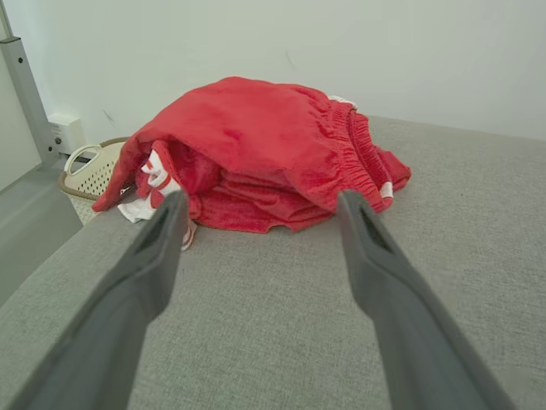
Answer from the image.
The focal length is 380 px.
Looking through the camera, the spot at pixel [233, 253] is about 28.6 cm away.
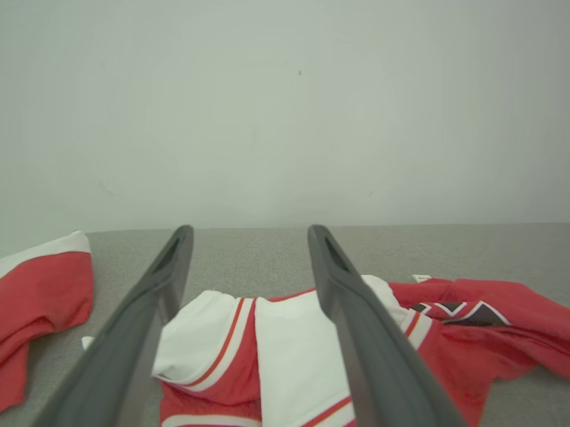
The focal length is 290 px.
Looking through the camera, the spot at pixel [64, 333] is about 23.9 cm away.
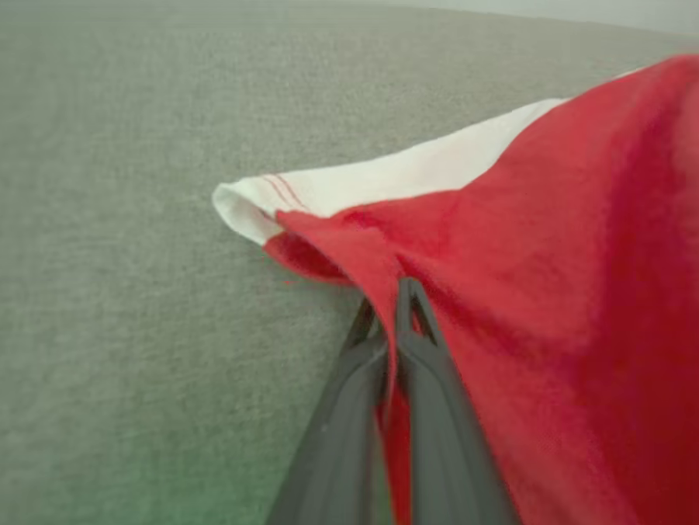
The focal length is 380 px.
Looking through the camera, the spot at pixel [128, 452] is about 8.3 cm away.
